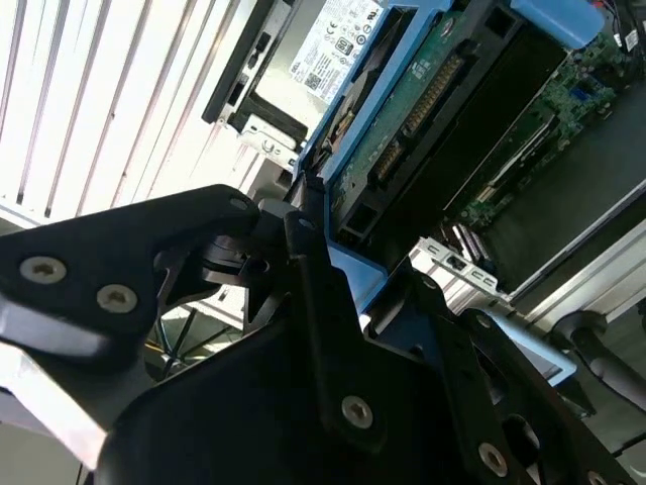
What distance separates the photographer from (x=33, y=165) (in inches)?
21.13

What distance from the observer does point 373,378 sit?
0.239ft

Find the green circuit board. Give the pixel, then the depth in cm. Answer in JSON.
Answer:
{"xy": [414, 122], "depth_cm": 11.6}

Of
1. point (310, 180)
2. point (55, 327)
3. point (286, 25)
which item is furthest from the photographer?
point (286, 25)

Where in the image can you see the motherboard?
(564,110)

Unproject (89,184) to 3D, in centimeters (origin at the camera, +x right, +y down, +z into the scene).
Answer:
(-32.0, -7.8, 54.9)

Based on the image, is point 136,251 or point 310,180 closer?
point 136,251

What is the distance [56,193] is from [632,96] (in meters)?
0.718

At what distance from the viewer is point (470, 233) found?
19.91 inches

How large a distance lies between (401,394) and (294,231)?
50 mm

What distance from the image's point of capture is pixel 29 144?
522 mm

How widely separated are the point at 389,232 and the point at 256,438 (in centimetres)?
8.2

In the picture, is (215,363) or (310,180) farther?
(310,180)

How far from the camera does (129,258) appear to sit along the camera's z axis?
0.077m

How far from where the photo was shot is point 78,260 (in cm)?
7.1

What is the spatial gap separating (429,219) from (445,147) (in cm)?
2.3

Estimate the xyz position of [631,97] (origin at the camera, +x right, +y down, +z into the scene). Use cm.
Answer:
(32.4, -15.0, 41.4)

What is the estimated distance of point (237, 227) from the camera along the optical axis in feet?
0.348

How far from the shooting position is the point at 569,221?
1.267ft
